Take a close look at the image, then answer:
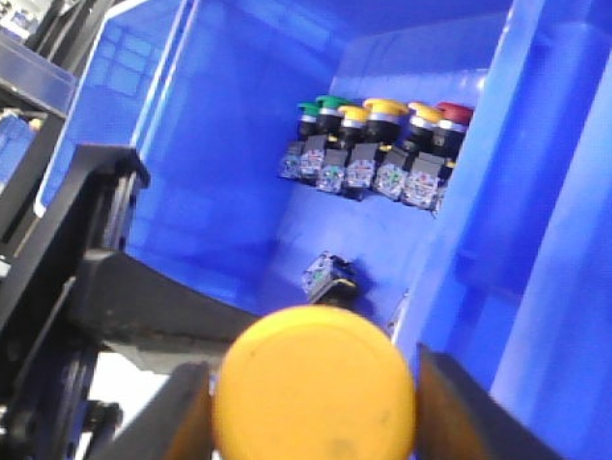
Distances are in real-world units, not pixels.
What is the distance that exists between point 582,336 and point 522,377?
2.1 cm

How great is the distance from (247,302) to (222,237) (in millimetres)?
72

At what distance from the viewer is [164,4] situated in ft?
2.704

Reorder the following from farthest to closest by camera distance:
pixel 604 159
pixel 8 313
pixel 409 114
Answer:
pixel 409 114, pixel 604 159, pixel 8 313

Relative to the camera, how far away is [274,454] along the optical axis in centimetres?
10.3

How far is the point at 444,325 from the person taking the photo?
230mm

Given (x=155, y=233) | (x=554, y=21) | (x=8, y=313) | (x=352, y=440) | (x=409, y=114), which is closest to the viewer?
(x=352, y=440)

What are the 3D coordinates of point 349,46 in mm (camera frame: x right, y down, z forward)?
(45, -187, 662)

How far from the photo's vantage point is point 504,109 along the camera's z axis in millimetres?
226

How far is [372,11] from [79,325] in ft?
1.612

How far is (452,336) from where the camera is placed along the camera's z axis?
0.232 metres

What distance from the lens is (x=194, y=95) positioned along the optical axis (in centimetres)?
60.0

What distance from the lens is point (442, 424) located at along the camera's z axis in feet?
0.315

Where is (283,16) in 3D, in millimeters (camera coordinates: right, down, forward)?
(-22, -207, 631)

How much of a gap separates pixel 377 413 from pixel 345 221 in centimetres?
46.3

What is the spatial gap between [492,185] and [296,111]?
445 millimetres

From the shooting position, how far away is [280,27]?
2.076ft

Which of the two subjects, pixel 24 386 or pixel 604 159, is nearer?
pixel 24 386

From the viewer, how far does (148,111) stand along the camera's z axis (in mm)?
599

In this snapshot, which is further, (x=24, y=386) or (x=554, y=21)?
(x=554, y=21)

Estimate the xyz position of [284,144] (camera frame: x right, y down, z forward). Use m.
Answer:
(-0.021, -0.086, 0.653)

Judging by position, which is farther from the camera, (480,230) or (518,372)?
(480,230)

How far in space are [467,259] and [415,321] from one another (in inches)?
1.12
